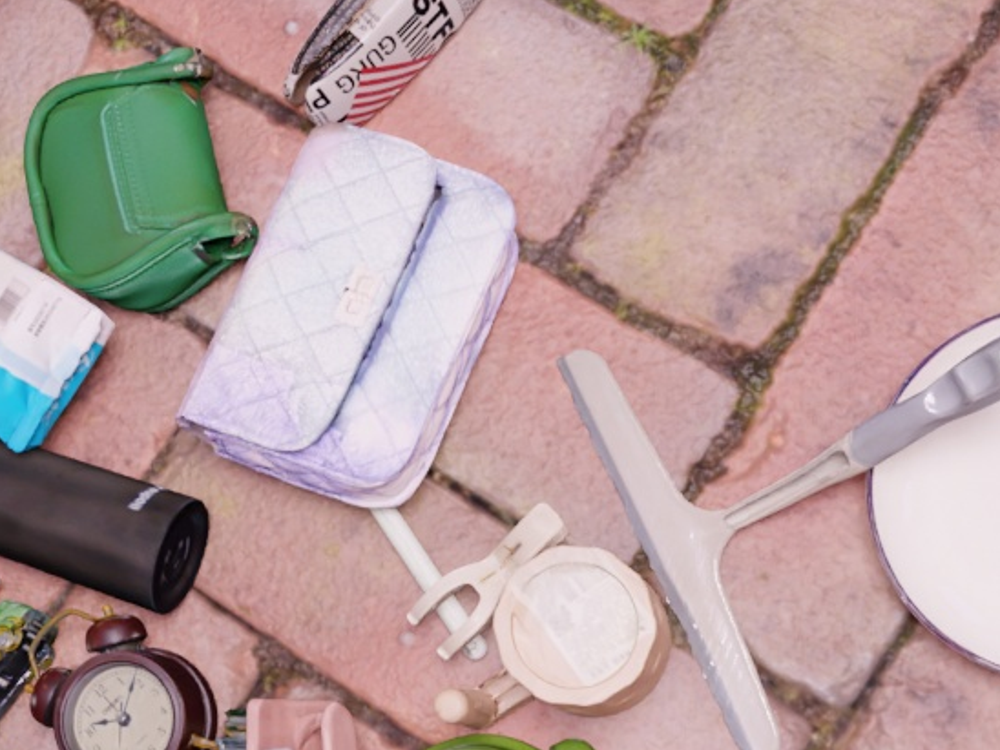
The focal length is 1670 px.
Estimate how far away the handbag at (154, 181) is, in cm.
94.8
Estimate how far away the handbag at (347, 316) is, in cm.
90.4
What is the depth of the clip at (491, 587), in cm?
88.6
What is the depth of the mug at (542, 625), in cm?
85.3
